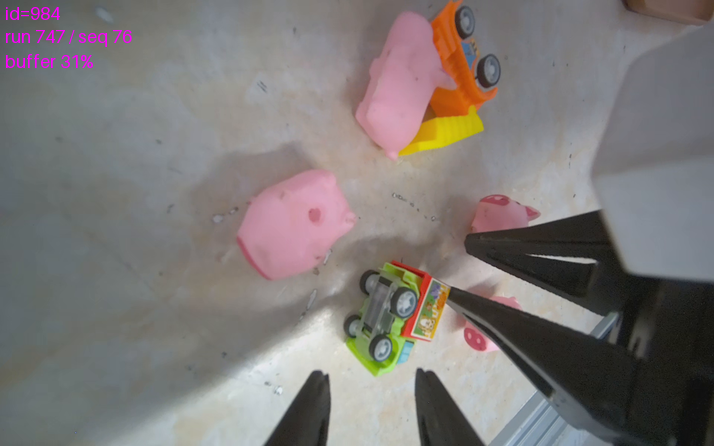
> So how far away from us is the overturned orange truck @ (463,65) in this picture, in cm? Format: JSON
{"result_cm": 10.7}
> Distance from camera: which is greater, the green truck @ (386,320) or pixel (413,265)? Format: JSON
{"result": "pixel (413,265)"}
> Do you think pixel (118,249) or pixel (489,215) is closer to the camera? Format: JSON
{"result": "pixel (118,249)"}
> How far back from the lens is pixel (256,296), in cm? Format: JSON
{"result_cm": 10.6}
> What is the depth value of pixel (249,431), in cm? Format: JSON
{"result_cm": 11.1}
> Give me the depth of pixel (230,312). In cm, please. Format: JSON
{"result_cm": 10.1}
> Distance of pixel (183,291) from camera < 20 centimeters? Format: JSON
{"result": true}
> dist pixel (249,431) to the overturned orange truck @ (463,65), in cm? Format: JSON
{"result_cm": 17.7}
